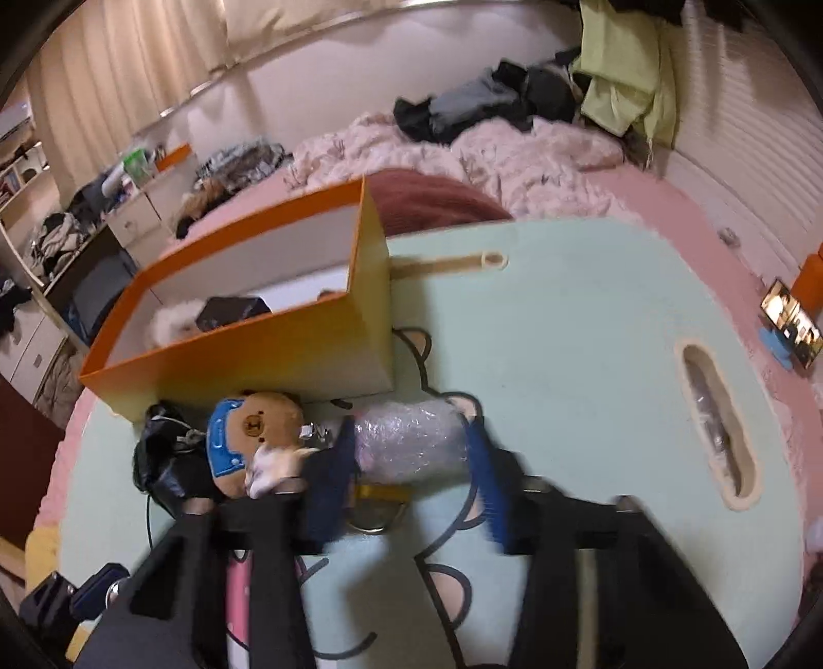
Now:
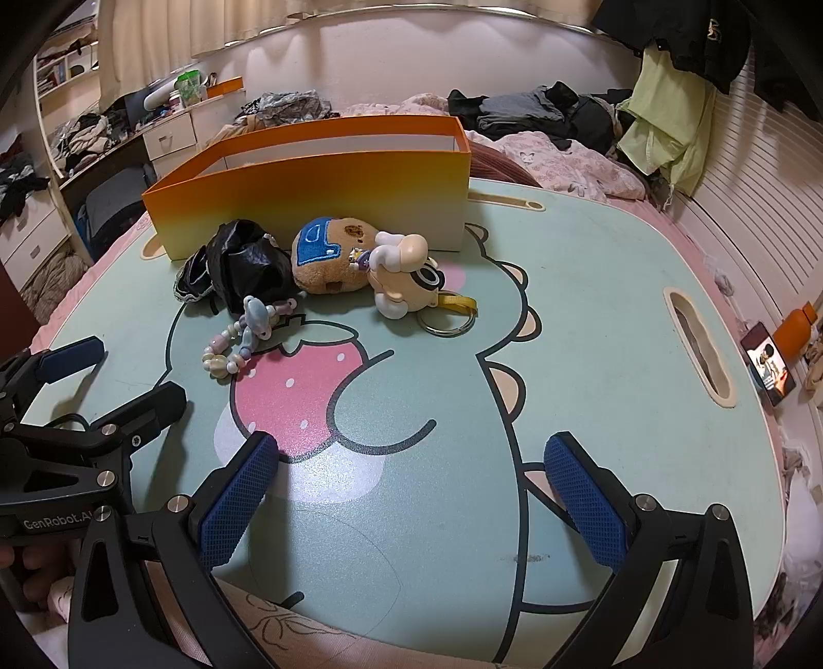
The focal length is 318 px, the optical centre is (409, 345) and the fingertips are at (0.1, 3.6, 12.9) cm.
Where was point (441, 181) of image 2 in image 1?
[336, 335]
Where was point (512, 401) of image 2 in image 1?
[455, 607]
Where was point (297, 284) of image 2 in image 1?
[222, 490]
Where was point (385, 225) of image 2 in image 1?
[297, 390]
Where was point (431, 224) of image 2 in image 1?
[342, 378]
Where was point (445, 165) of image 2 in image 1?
[334, 317]
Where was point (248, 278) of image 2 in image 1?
[175, 505]
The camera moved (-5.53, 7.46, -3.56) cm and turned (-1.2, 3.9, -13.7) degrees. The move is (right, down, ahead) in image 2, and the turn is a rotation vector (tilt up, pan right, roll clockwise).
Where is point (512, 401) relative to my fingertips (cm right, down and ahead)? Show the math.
In image 1: (455, 607)
Lens distortion: too large to triangulate
Depth ≈ 12.6 cm
Right of the camera ≈ 4.3 cm
Down from the camera ≈ 2.3 cm
From the fingertips = (right, down, depth) - fingertips = (4.3, 2.3, 12.6) - (0.1, 3.6, 12.9) = (4.2, -1.3, -0.3) cm
Between the fingers? maybe
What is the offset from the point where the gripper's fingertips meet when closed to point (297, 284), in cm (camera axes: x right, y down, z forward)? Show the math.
In image 1: (222, 490)
Lens distortion: too large to triangulate
Depth ≈ 15.1 cm
Right of the camera ≈ -5.6 cm
Down from the camera ≈ -3.0 cm
From the fingertips = (right, down, depth) - fingertips = (-5.6, -3.0, 15.1) - (0.1, 3.6, 12.9) = (-5.7, -6.6, 2.2) cm
Between the fingers? no
